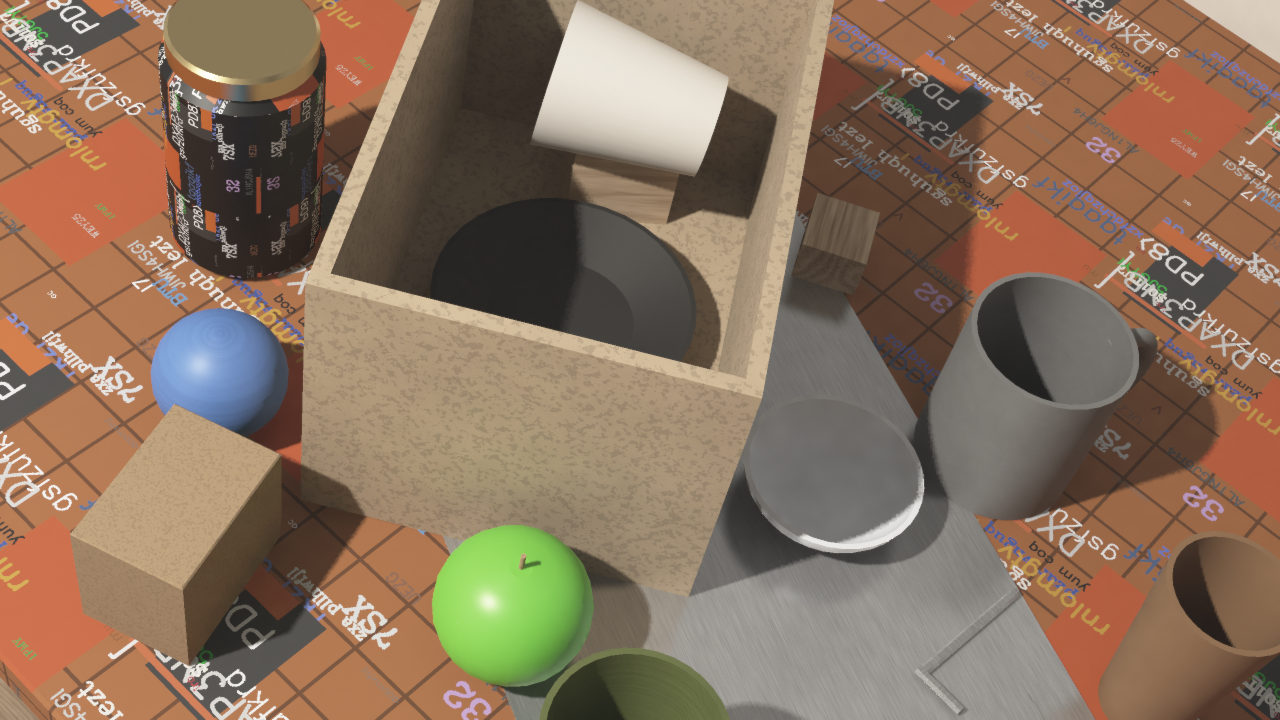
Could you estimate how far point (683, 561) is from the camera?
2.819ft

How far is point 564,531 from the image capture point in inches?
33.79

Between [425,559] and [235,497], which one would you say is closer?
[235,497]

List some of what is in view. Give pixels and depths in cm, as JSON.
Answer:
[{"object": "cup", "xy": [1177, 651], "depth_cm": 80.6}, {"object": "ball", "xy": [221, 369], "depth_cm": 84.6}]

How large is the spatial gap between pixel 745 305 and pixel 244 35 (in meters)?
0.279

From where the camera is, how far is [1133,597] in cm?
92.9

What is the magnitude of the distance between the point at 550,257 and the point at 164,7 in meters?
0.300

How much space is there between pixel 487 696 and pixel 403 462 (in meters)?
0.118

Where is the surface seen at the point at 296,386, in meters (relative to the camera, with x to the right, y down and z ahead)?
(-0.180, 0.014, 0.923)

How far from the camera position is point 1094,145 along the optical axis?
3.736 feet

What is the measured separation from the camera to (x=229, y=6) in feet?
2.864

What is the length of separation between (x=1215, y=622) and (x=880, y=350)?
0.243 metres

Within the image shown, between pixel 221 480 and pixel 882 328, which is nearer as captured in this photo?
pixel 221 480

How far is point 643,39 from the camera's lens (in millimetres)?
944

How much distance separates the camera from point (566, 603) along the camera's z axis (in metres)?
0.799

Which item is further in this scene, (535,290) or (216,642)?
(535,290)

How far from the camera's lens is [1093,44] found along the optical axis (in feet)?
3.940

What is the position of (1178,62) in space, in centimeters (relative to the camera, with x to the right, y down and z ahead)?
(36.8, -20.3, 120.4)
